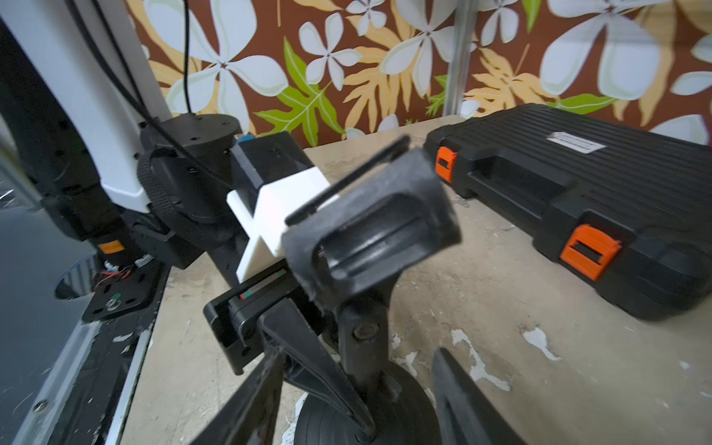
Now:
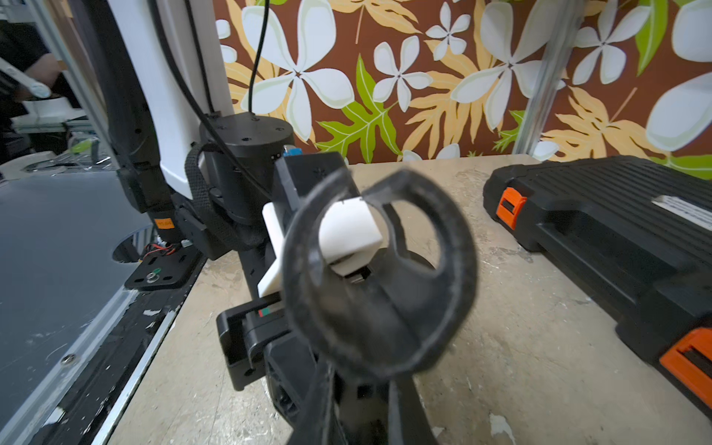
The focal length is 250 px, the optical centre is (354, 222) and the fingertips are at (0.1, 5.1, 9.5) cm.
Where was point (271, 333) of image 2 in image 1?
[258, 309]
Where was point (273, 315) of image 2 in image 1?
[255, 294]
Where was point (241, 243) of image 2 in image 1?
[212, 240]
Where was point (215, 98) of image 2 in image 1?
[149, 104]
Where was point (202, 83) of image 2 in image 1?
[133, 89]
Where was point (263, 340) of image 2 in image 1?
[253, 315]
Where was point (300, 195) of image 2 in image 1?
[261, 174]
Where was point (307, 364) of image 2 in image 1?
[300, 324]
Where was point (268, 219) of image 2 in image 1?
[234, 206]
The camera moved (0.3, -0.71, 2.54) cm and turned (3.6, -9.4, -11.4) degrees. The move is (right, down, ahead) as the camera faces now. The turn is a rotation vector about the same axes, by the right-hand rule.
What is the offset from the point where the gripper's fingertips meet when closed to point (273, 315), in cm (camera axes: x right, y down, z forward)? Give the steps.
In image 1: (255, 294)
Lens distortion: small
With the camera's turn undone = (255, 294) rotated by (-3.6, 9.4, 11.4) degrees = (285, 290)
Parallax in y = 290 - 315 = -25 px
Pixels from centre = 290 - 222 = 68 px
Depth = (focal length × move down - pixels from centre × move ahead) / parallax = (250 × (-0.71) - 68 × 2.54) / (-25) = (-177.5 - 172.72) / (-25) = -350.22 / (-25) = 14.0 cm
Right of the camera ≈ -4.5 cm
Down from the camera ≈ 4.9 cm
Offset = (right, down, depth) - fingertips = (-4.5, 4.9, 14.0) - (0.1, 5.1, 9.5) = (-4.6, -0.2, 4.5) cm
Between the fingers? no
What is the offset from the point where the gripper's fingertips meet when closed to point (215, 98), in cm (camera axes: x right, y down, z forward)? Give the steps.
In image 1: (149, 104)
Lens distortion: small, but non-square pixels can throw off triangulation
Depth by eye ≈ 18.6 cm
Right of the camera ≈ -10.4 cm
Down from the camera ≈ -8.6 cm
Offset = (right, down, depth) - fingertips = (-10.4, -8.6, 18.6) - (0.1, 5.1, 9.5) = (-10.5, -13.7, 9.1) cm
Between the fingers? no
